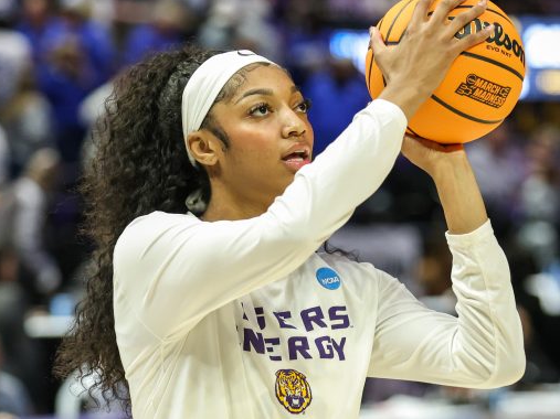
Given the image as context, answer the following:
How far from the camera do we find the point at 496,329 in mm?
5668

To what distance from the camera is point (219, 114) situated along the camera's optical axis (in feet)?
19.0

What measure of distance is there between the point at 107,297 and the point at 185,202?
34cm

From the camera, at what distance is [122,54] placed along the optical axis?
2348 centimetres

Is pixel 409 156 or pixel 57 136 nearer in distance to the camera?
pixel 409 156

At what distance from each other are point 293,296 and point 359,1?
23979 mm

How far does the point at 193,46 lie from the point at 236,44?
1630cm

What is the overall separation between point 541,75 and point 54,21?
7308 mm

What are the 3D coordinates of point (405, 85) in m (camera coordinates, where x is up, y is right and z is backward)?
(0.28, 0.28, -5.17)

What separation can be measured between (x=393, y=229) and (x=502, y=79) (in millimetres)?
14893

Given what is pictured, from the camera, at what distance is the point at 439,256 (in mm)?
18795

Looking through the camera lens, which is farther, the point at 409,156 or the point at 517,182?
the point at 517,182

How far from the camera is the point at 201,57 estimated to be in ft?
20.3

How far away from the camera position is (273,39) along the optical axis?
84.0ft

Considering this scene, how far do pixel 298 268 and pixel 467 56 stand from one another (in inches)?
32.9

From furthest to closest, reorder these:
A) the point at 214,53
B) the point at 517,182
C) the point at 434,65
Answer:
the point at 517,182 > the point at 214,53 > the point at 434,65

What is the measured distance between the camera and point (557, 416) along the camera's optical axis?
13.6 m

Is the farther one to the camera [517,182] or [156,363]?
[517,182]

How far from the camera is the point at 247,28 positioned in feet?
79.0

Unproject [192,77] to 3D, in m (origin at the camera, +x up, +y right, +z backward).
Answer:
(0.33, -0.22, -5.89)

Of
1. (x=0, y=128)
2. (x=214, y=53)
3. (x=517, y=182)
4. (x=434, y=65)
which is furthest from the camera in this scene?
(x=517, y=182)

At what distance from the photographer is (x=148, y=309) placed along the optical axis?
17.7 feet

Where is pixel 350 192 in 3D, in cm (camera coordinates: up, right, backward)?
(4, 15, -494)
